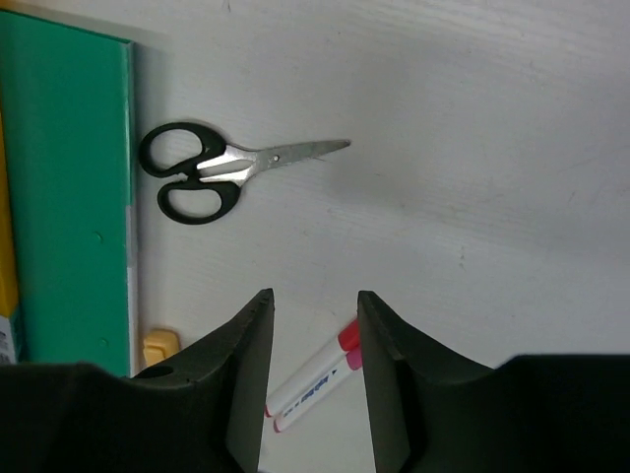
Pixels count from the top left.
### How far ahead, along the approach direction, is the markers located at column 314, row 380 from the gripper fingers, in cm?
Roughly 2.1cm ahead of the tips.

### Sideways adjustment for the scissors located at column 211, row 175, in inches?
Maybe 2.3in left.

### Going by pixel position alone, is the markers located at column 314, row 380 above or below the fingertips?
In the frame, the markers located at column 314, row 380 is below the fingertips.

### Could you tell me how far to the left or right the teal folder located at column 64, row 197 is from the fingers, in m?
Something like 0.150m left.

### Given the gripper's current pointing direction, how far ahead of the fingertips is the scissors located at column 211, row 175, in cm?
About 8.8cm.

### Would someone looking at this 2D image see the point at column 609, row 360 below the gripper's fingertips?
Yes.

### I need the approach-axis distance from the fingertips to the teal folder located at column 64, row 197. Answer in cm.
9.1cm ahead.

